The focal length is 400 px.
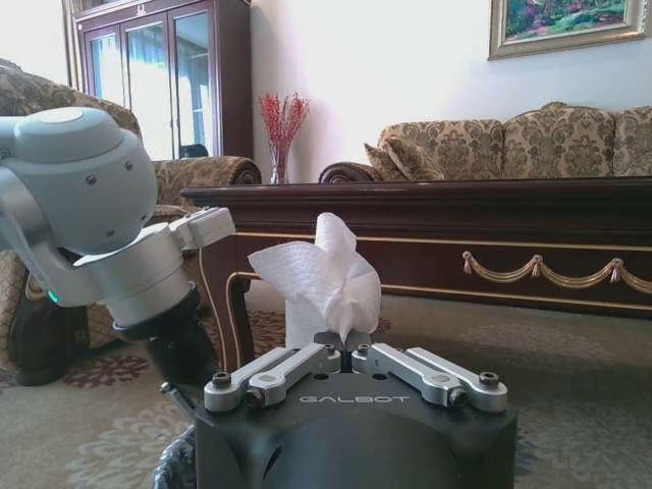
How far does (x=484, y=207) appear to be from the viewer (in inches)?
26.24

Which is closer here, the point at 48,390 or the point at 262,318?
the point at 48,390

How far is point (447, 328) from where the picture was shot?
1474 millimetres

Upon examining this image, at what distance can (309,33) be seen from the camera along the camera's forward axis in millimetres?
2971

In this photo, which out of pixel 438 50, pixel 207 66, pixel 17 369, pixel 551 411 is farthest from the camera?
pixel 207 66

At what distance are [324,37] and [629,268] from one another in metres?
2.847

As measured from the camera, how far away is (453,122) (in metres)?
2.370

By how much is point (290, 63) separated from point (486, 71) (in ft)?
4.691

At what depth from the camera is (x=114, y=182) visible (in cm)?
25.9

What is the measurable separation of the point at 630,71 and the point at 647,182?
7.351 feet

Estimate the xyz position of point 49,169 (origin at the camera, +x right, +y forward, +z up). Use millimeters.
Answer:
(-167, 243, 48)

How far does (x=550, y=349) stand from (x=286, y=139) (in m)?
2.307

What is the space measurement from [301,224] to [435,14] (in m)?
2.428

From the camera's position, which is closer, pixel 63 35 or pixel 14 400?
pixel 14 400

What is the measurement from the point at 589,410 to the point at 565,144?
1.670 meters

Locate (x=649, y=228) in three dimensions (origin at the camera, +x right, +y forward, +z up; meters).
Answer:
(0.483, 0.581, 0.027)

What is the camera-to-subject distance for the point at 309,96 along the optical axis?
302.5cm

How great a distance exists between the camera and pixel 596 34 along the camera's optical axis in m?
2.230

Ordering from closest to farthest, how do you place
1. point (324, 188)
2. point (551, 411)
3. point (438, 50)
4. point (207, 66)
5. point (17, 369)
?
point (324, 188) → point (551, 411) → point (17, 369) → point (438, 50) → point (207, 66)

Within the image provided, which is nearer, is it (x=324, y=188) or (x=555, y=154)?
(x=324, y=188)

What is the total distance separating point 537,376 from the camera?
1.066m

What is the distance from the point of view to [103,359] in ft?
3.927

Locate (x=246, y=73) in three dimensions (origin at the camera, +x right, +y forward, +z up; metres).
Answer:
(-0.590, 3.129, 1.366)
